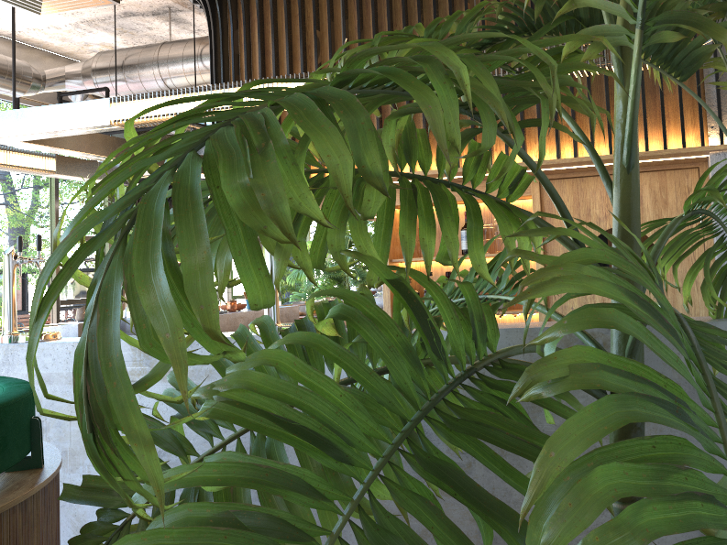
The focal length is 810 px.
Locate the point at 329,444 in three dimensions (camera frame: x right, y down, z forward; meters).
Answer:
(-0.05, 0.27, 1.34)

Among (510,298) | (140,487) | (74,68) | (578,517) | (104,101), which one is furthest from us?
(74,68)

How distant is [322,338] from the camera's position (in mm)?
1483

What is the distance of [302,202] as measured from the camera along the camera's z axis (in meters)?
0.98

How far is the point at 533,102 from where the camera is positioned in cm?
154

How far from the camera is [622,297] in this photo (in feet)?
3.33

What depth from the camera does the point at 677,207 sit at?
4830 mm

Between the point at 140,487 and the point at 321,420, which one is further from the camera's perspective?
the point at 321,420

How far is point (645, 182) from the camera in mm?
4900

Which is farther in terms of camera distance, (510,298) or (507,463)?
(510,298)

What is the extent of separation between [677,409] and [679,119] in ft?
12.6

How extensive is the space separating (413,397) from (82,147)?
4452mm

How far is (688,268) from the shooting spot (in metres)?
4.82

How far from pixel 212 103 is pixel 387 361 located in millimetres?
547

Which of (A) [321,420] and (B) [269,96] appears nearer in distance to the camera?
(B) [269,96]

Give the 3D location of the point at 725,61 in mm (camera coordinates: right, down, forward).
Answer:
(1098, -639, 2339)

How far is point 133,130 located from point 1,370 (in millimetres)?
3272

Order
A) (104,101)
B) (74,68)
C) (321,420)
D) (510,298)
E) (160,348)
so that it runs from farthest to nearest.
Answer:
(74,68) > (104,101) > (510,298) > (321,420) > (160,348)

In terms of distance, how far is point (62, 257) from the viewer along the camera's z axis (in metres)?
1.00

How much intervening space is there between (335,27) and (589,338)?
11.9 ft

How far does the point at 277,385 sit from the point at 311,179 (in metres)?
0.58

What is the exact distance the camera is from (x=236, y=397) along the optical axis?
4.46ft

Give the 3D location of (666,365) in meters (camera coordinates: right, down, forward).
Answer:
(1.13, 0.35, 2.98)
